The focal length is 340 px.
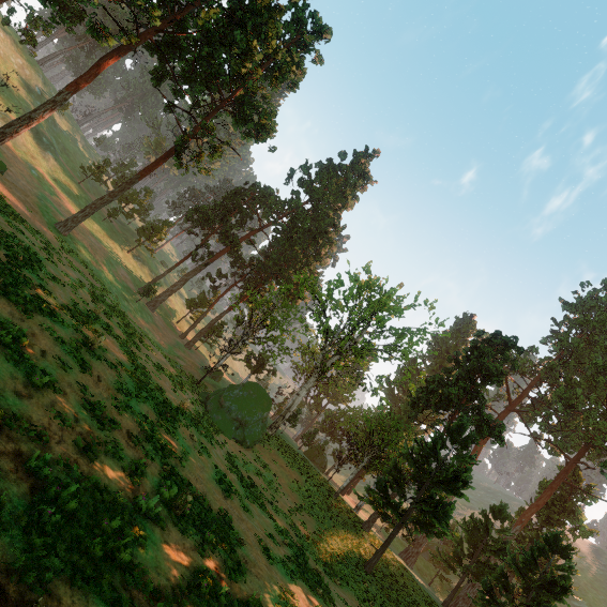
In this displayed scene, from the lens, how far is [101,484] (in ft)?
30.2

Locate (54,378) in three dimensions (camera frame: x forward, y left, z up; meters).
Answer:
(11.31, 8.24, -2.50)

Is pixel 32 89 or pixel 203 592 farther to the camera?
pixel 32 89

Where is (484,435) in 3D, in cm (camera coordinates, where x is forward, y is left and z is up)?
(3238, -1732, -1266)

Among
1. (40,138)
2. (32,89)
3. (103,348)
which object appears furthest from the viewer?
(32,89)

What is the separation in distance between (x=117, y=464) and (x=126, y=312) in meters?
29.0

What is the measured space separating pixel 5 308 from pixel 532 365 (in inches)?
2370

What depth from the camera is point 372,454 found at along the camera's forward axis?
3356 cm

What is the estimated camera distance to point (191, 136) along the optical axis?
111 feet

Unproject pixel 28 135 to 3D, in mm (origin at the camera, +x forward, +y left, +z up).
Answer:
(48456, 38258, 23273)

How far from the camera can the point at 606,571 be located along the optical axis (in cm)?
7082

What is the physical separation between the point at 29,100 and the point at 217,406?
60182mm

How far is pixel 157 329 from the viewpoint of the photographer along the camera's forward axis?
43.8m

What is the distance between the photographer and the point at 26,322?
12787 millimetres

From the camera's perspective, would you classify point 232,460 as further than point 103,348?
Yes

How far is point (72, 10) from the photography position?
3435 cm

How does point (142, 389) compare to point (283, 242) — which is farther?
point (283, 242)

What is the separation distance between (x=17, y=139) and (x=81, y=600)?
56.2 metres

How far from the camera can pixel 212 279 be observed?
5390 cm

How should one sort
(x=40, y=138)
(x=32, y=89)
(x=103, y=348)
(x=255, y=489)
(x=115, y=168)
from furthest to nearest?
(x=115, y=168) > (x=32, y=89) > (x=40, y=138) > (x=255, y=489) > (x=103, y=348)

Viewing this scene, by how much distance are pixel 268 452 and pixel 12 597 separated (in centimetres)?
2913

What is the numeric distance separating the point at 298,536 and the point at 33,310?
19.7 m

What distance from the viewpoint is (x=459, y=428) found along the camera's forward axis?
2818 cm
